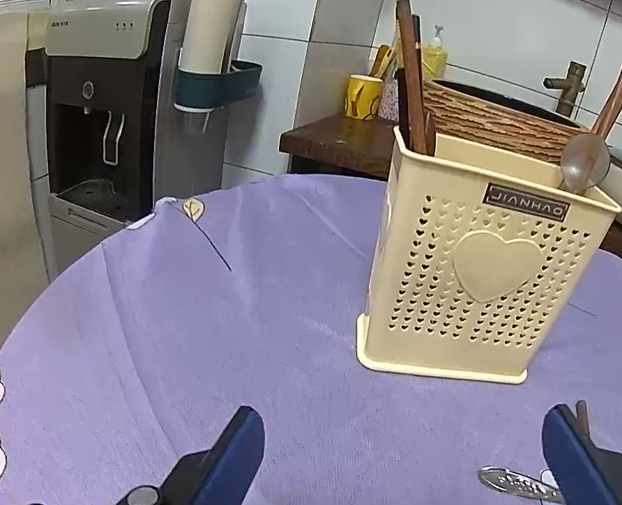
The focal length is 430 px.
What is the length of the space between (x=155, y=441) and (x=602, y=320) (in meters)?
0.425

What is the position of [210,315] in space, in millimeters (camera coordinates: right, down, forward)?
(-78, 46, 320)

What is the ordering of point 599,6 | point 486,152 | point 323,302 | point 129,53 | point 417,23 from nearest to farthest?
point 417,23, point 486,152, point 323,302, point 129,53, point 599,6

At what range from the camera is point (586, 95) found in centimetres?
91.5

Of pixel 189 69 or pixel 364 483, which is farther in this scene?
pixel 189 69

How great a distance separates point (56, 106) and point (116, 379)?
29.31 inches

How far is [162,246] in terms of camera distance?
389 millimetres

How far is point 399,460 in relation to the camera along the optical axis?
8.81 inches

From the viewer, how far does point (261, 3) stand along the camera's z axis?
2.572 ft

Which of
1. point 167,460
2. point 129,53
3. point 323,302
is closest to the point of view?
point 167,460

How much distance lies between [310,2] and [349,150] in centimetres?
32.0

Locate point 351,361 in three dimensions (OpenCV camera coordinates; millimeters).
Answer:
(27, 77, 295)

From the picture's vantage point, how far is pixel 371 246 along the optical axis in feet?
1.443

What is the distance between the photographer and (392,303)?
0.865 ft

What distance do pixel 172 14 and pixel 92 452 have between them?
661 millimetres

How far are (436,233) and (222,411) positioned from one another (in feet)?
0.539

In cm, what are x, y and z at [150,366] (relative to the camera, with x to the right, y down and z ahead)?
(-11.1, 7.2, 26.7)

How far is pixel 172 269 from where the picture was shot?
36.2cm

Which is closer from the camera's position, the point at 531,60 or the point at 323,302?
the point at 323,302

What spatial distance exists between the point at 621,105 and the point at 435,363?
0.244 metres

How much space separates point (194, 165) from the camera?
0.866m

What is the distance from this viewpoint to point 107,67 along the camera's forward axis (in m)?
0.646

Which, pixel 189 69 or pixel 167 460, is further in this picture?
pixel 189 69
